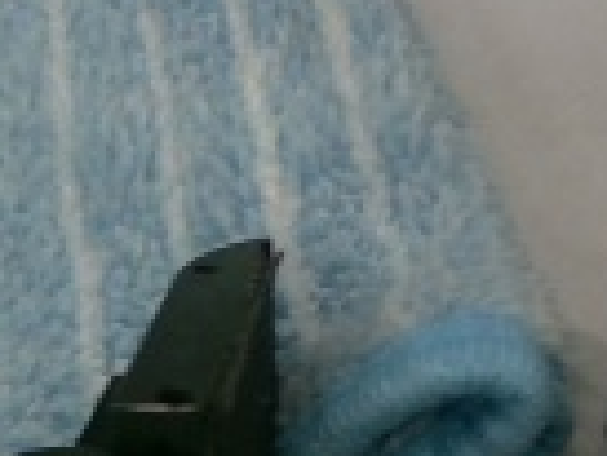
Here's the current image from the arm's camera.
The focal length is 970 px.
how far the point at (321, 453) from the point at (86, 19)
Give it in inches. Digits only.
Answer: 3.6
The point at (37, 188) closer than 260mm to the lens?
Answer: yes
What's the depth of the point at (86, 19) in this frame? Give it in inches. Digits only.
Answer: 6.0
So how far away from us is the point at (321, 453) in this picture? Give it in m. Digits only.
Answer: 0.090
